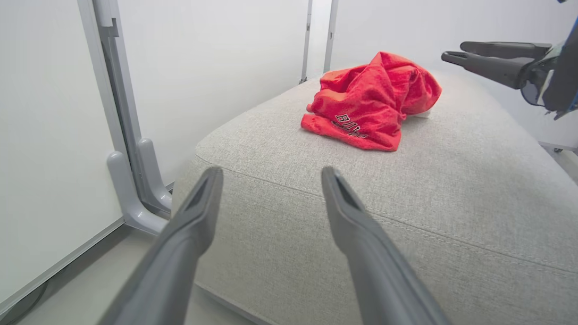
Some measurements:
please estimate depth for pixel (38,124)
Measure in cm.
39.9
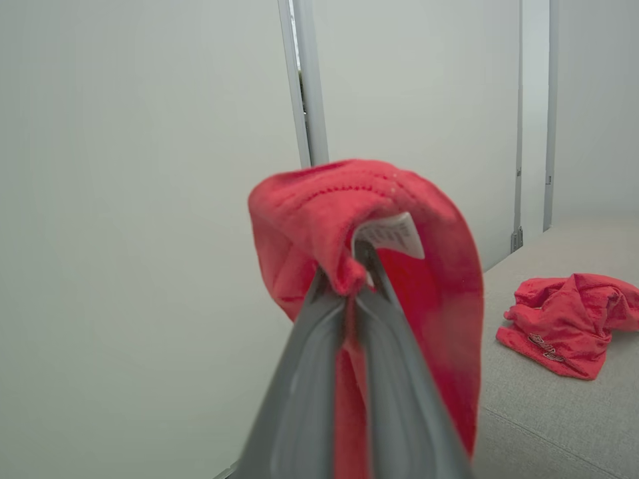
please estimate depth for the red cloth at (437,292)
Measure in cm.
10.5
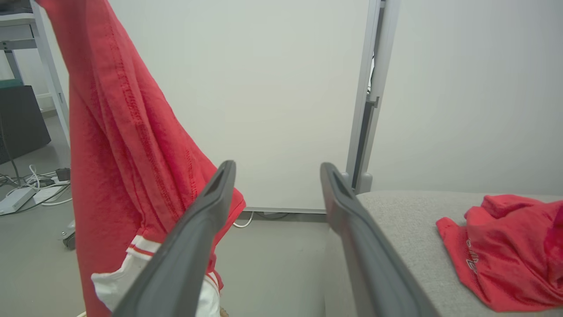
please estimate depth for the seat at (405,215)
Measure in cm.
36.6
